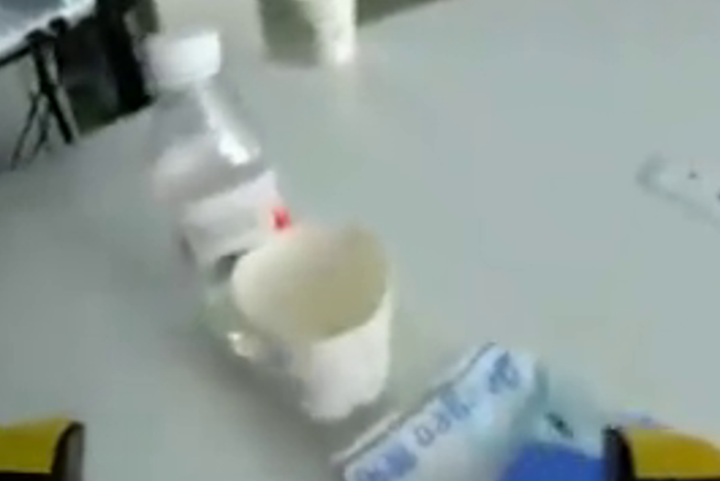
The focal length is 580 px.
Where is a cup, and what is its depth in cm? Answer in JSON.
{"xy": [311, 292], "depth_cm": 24.4}
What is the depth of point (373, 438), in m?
0.24
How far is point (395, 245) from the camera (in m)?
0.37
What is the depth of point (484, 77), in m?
0.57
